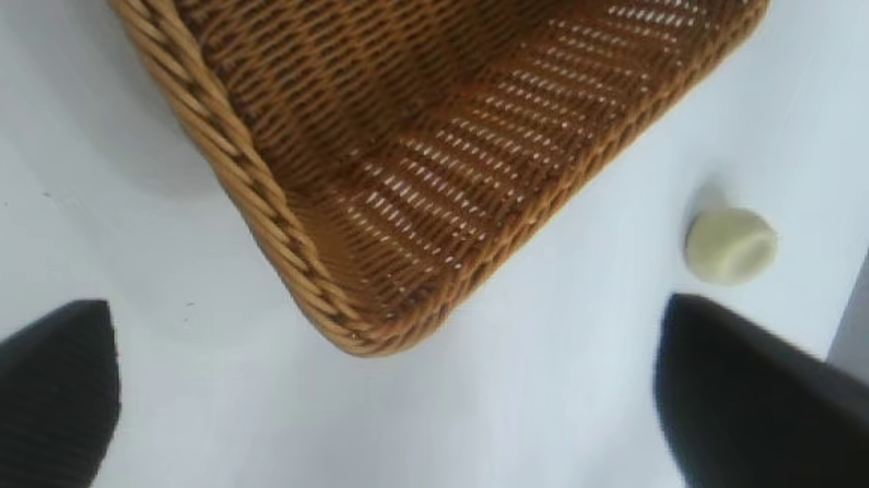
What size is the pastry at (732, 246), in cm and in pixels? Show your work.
True size ~ 5.9 cm
Opposite edges: (686, 246), (776, 246)
Size in pixels = 776 - 686 = 90 px
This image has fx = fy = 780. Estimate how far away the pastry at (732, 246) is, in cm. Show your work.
Depth = focal length * true size / size in pixels = 780 * 5.9 / 90 = 51.1 cm
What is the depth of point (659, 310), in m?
0.55
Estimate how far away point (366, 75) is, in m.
0.35
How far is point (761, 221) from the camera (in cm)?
53.9
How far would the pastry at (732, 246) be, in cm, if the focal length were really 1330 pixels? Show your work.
Depth = focal length * true size / size in pixels = 1330 * 5.9 / 90 = 87.2 cm
